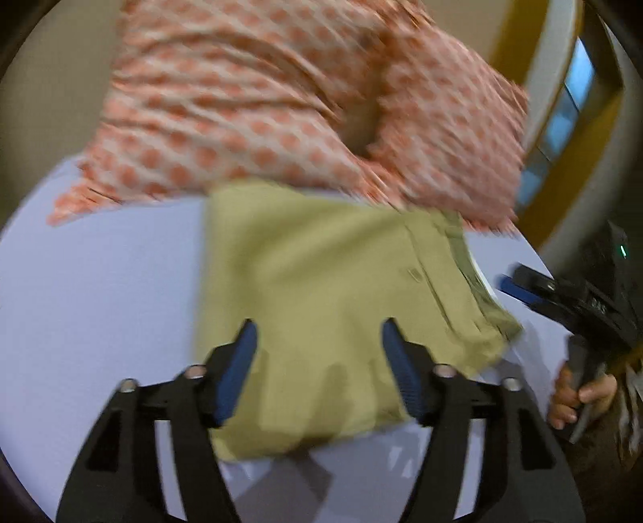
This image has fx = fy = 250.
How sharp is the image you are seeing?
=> The image is rather soft and blurry, so fine details are hard to make out.
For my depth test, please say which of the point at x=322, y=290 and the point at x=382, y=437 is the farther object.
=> point at x=322, y=290
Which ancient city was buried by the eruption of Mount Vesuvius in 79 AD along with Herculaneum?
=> Pompeii was buried by that eruption.
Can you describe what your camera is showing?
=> A yellow-green piece of cloth or clothing lies on a pale sheet in front of patterned orange-and-white pillows, with black and blue gripper fingers in the foreground and a hand holding another black device at the right.
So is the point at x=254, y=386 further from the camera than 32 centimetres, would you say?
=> no
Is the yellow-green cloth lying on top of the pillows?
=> No, the cloth is lying flat on the pale sheet in front of the pillows.
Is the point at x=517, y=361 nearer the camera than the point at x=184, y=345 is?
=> no
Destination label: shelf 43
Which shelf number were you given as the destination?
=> The destination is shelf 43.
